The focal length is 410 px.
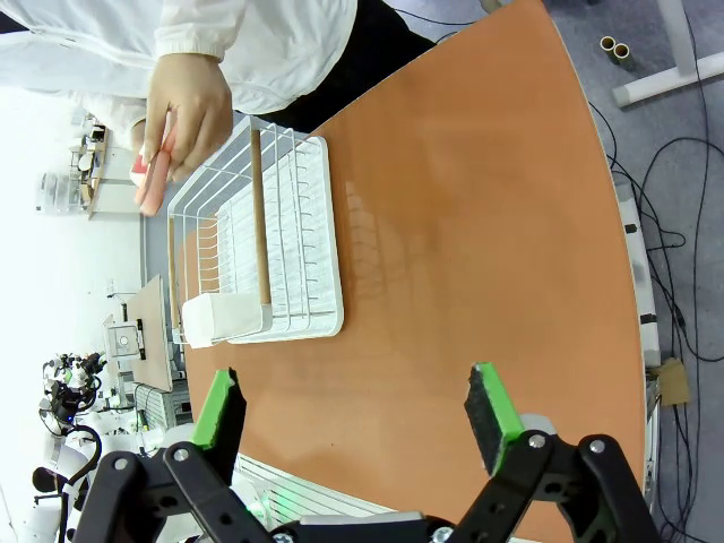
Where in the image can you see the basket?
[266,242]

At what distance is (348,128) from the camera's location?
0.593 metres

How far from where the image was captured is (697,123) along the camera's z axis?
0.786 m

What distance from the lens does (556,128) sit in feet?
1.171

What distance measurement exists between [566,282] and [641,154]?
0.899 metres

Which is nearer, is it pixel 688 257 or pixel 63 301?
pixel 688 257

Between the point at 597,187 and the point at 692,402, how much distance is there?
0.919m

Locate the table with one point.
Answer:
(475, 226)

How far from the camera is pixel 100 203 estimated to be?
403.8 centimetres

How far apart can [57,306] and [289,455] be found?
4394mm

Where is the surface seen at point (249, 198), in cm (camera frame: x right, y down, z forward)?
(-24.2, -17.3, 83.6)

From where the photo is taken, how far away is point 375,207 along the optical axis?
1.809 ft

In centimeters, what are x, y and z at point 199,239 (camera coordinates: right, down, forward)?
(-44.9, -11.2, 105.8)

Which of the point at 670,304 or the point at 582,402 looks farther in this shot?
the point at 670,304

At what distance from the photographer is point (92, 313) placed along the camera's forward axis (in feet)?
13.038

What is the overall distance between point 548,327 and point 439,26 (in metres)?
1.406

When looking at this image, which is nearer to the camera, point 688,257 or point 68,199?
point 688,257

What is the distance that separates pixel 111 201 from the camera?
411.7 centimetres

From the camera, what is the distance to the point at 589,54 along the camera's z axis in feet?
3.303
